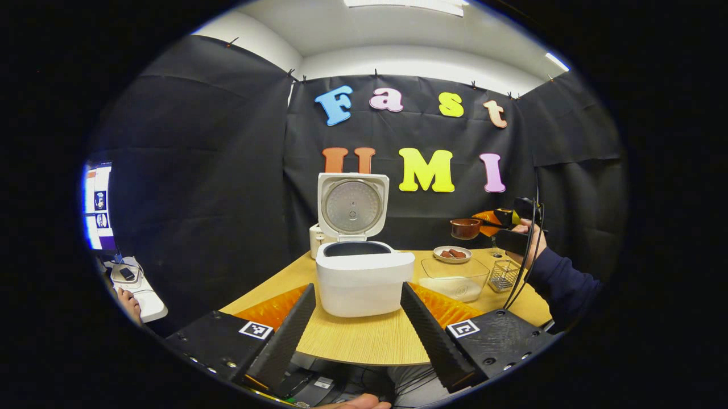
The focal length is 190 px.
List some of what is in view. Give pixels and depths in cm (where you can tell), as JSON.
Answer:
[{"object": "clear container", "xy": [454, 278]}, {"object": "wire chopstick holder", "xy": [503, 275]}, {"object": "small white plate", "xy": [452, 254], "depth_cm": 80.2}, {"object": "white rice cooker", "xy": [364, 280], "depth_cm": 33.0}, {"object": "round wooden table", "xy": [364, 340], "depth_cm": 27.4}]

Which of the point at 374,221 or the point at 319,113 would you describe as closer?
the point at 374,221

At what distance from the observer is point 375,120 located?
1.01m

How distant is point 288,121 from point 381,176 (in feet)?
2.91

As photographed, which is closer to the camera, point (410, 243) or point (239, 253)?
point (239, 253)

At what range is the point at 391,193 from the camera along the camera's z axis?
3.391ft

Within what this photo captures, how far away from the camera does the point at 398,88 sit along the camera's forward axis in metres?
0.97

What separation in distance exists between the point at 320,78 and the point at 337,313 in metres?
1.52

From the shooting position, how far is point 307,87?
1000mm

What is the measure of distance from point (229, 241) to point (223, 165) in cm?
42.1

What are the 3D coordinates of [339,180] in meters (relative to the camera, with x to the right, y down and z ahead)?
(-0.074, -0.094, 0.540)

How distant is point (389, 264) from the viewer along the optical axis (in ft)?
1.11

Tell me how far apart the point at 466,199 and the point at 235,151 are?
1323mm

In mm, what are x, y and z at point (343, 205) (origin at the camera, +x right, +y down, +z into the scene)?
(-62, -6, 562)

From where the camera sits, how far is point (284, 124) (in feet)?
3.17

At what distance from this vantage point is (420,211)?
1.01 metres

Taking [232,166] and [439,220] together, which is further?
[439,220]

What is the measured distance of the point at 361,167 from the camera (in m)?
1.03
